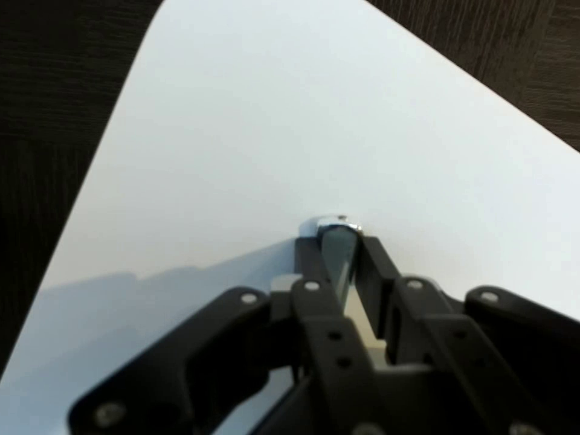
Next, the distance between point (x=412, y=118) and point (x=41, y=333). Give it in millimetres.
approx. 164mm
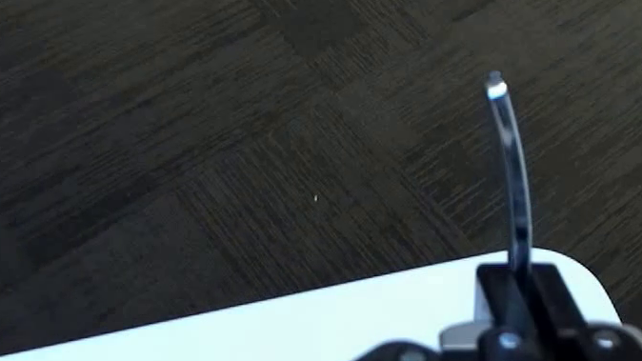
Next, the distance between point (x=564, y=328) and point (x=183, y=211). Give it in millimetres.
approx. 1009mm
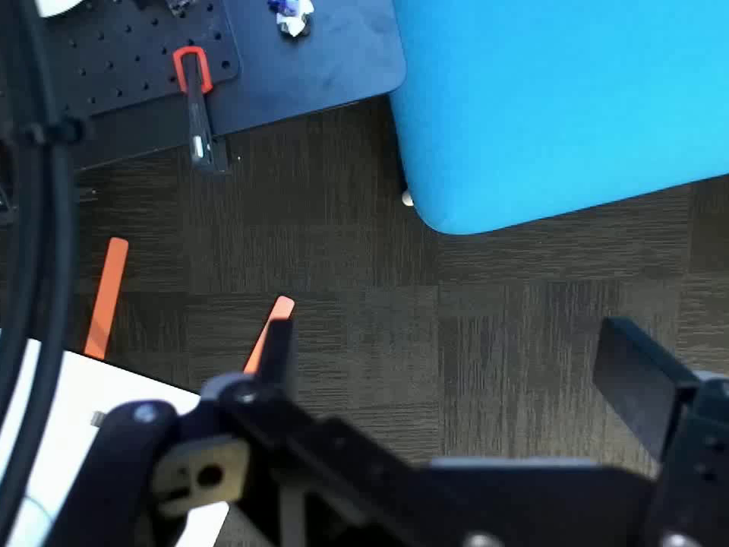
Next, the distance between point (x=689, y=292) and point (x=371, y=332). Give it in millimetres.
approx. 837mm
